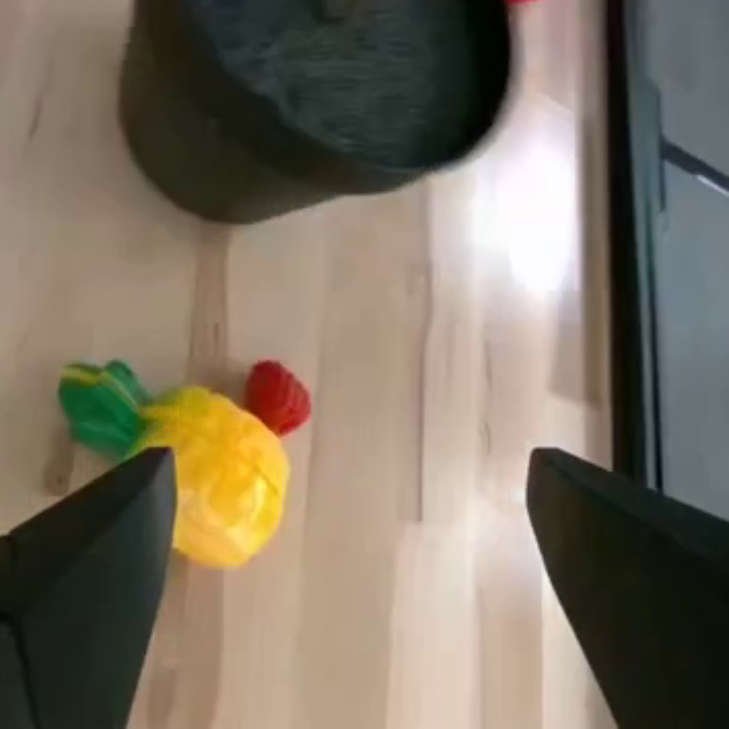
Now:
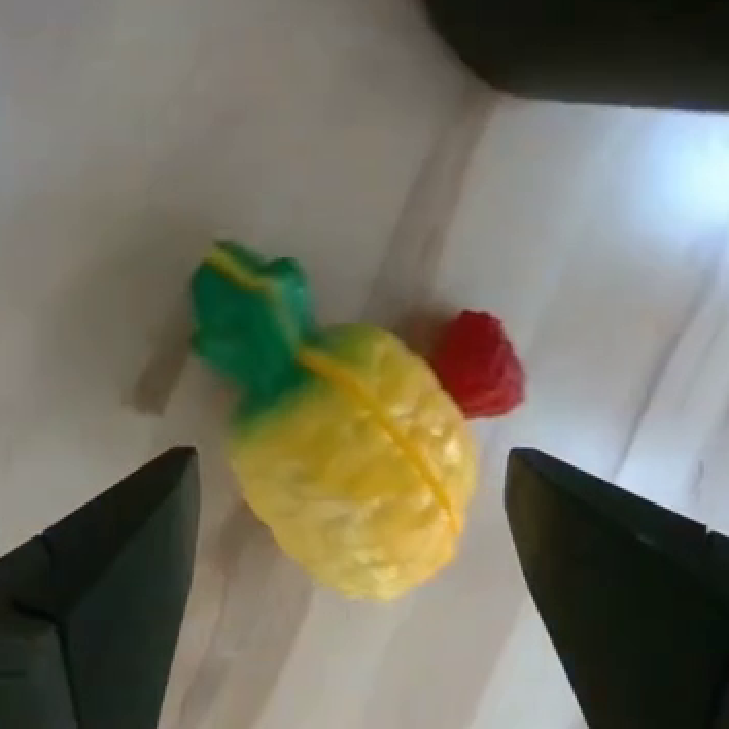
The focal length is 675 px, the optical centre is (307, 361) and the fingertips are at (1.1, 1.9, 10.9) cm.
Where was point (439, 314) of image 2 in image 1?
[240, 373]
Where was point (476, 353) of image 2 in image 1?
[270, 387]
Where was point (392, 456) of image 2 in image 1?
[211, 450]
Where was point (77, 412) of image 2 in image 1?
[6, 506]
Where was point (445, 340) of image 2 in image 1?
[249, 387]
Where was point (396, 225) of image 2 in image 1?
[190, 322]
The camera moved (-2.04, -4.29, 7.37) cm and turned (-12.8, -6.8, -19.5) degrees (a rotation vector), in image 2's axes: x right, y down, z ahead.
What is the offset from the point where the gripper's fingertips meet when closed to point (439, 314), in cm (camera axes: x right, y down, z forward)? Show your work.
Same point in image 1: (240, 373)
Lens distortion: small
Corrected for the turn = (240, 373) rotated by (12.8, 6.8, 19.5) degrees = (344, 213)
Parallax in y = 213 - 314 = -101 px
Pixels from centre = 213 - 361 = -148 px
Depth = (focal length * move down - pixels from centre * move ahead) / parallax = (675 * (-4.29) - (-148) * 7.37) / (-101) = (-2895.75 - (-1090.76)) / (-101) = -1804.99 / (-101) = 17.9 cm
Right of the camera = (x - centre x) * depth / focal length = (439 - 307) * 17.9 / 675 = 3.5 cm
Down from the camera = (y - centre y) * depth / focal length = (314 - 361) * 17.9 / 675 = -1.2 cm
From the fingertips = (right, down, depth) - fingertips = (3.5, -1.2, 17.9) - (1.1, 1.9, 10.9) = (2.4, -3.1, 7.0) cm
Is that point where the fingertips would close? no
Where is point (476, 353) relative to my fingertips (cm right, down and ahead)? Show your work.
Same point in image 1: (270, 387)
Lens distortion: small
Corrected for the turn = (270, 387) rotated by (12.8, 6.8, 19.5) degrees = (368, 237)
Parallax in y = 237 - 353 = -116 px
Pixels from centre = 237 - 361 = -124 px
Depth = (focal length * move down - pixels from centre * move ahead) / parallax = (675 * (-4.29) - (-124) * 7.37) / (-116) = (-2895.75 - (-913.88)) / (-116) = -1981.87 / (-116) = 17.1 cm
Right of the camera = (x - centre x) * depth / focal length = (476 - 307) * 17.1 / 675 = 4.3 cm
Down from the camera = (y - centre y) * depth / focal length = (353 - 361) * 17.1 / 675 = -0.2 cm
From the fingertips = (right, down, depth) - fingertips = (4.3, -0.2, 17.1) - (1.1, 1.9, 10.9) = (3.2, -2.1, 6.2) cm
Is that point where the fingertips would close? no
